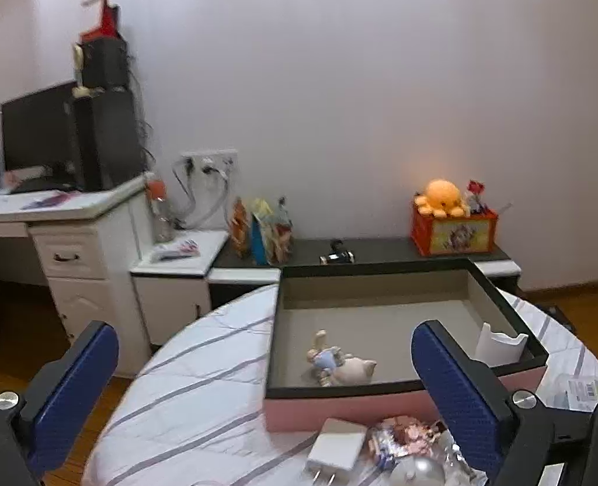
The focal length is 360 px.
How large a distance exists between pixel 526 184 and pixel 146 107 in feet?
5.74

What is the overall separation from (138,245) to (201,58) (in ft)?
2.62

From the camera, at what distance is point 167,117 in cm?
138.2

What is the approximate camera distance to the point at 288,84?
1.32 meters

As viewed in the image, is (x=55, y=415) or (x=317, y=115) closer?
(x=55, y=415)

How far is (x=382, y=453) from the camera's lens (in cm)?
25.6

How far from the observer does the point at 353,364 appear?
0.33 m

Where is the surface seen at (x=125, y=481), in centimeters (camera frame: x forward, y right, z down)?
(23.0, -13.9, 20.6)

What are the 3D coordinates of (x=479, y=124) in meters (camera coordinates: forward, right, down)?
(1.340, 0.783, -0.487)

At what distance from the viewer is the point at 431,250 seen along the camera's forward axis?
1330 millimetres

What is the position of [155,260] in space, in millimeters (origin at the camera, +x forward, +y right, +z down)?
(1291, -543, 70)

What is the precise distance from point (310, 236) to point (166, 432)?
1.29 metres

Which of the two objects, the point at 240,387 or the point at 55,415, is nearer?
the point at 55,415

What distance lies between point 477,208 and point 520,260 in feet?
1.57

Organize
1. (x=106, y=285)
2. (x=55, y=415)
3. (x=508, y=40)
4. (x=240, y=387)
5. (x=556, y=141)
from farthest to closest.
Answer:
1. (x=556, y=141)
2. (x=508, y=40)
3. (x=106, y=285)
4. (x=240, y=387)
5. (x=55, y=415)

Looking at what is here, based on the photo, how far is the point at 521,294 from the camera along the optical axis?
4.036 feet

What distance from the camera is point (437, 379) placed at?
0.09m

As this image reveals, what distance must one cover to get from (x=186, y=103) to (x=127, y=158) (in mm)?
339

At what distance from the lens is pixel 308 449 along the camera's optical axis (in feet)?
0.92

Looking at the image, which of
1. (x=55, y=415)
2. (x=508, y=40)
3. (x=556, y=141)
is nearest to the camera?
(x=55, y=415)

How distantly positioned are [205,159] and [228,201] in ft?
0.66

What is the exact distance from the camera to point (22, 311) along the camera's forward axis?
164.4cm
